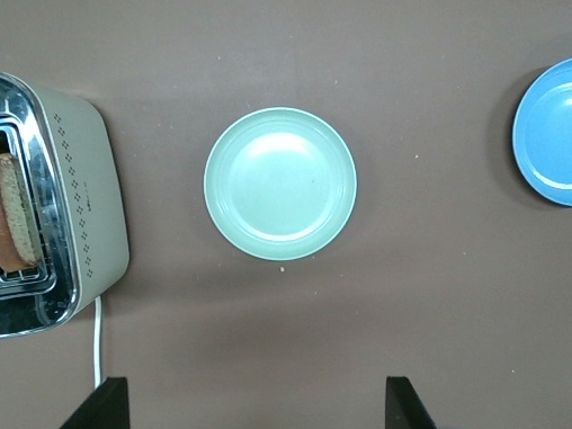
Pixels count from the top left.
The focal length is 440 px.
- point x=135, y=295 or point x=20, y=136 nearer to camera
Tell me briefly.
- The nearer one is point x=20, y=136.
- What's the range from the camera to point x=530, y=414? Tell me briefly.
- Close to 0.651 meters.
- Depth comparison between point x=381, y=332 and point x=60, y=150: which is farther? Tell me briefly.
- Point x=381, y=332 sits farther back.
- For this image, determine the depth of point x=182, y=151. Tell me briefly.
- About 0.582 meters.
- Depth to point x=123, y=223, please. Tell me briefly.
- Around 0.569 meters.
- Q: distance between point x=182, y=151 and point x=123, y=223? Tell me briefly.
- They're about 0.123 meters apart.
